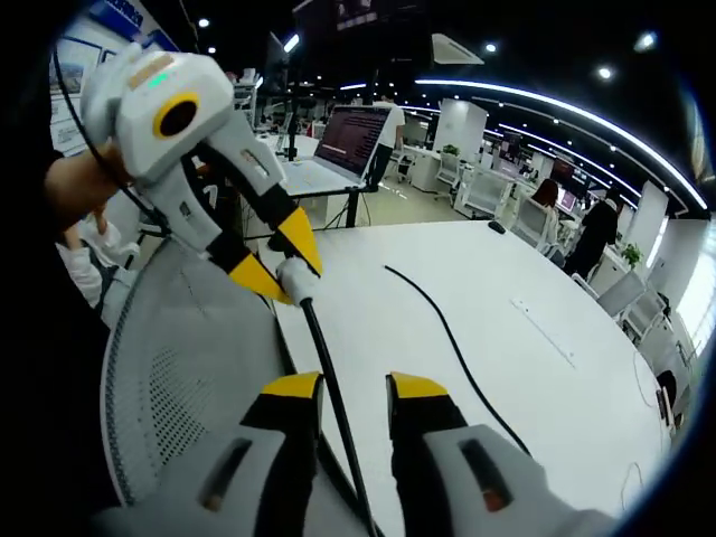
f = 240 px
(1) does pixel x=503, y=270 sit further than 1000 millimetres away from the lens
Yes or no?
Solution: no
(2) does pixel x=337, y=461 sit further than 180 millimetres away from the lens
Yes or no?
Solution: yes
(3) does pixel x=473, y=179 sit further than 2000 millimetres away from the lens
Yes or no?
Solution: yes
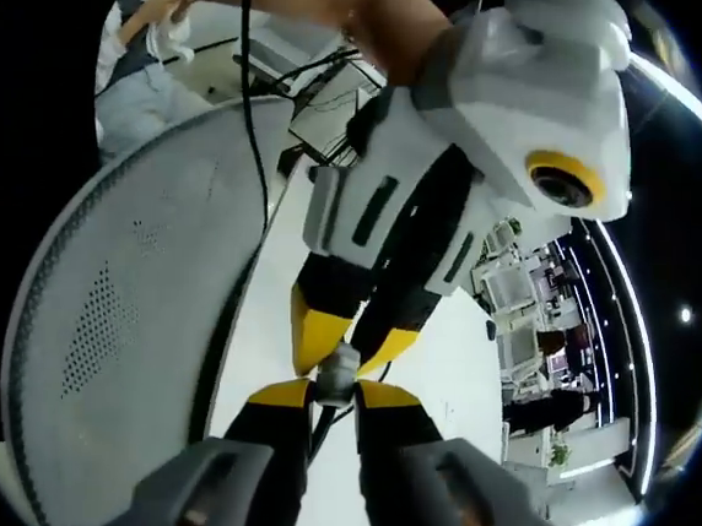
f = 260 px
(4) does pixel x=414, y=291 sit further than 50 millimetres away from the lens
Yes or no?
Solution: yes
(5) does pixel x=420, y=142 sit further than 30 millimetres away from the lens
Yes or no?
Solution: yes
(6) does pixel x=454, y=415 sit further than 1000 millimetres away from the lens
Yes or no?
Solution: no
